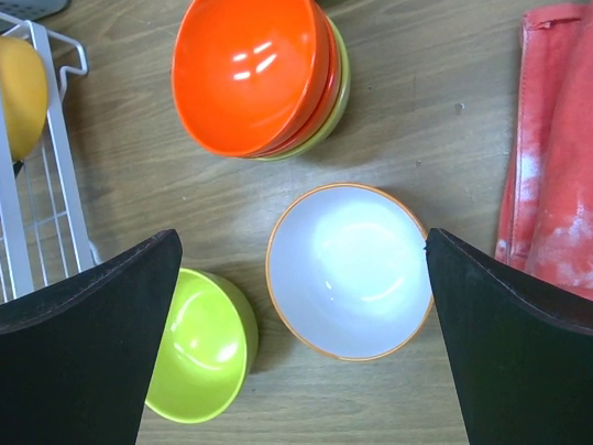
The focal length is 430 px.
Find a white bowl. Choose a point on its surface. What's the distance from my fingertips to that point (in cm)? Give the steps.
Where the fingertips would meet: pixel (301, 240), depth ≈ 14.9 cm
White bowl: pixel (349, 271), depth ≈ 31.7 cm
Ahead = object depth - fingertip depth = 31.7 - 14.9 = 16.8 cm
Right of the fingertips ≈ 2.9 cm
Down from the fingertips ≈ 4.5 cm
Distance = √(ahead² + right² + down²) = √(16.8² + 2.9² + 4.5²) = 17.6 cm
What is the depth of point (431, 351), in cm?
30.4
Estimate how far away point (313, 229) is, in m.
0.311
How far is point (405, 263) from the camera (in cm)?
30.0
